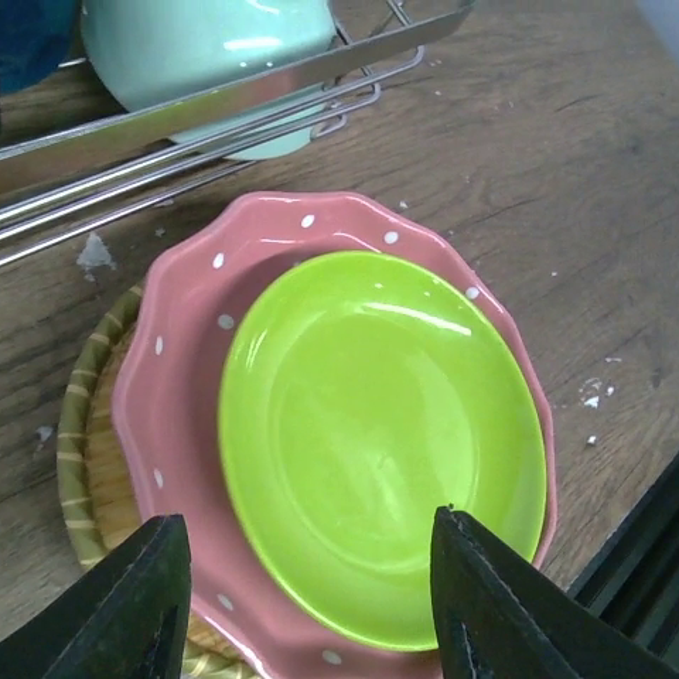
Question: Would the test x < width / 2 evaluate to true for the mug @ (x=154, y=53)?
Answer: Yes

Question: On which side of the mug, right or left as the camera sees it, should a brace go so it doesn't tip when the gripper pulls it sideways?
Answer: Right

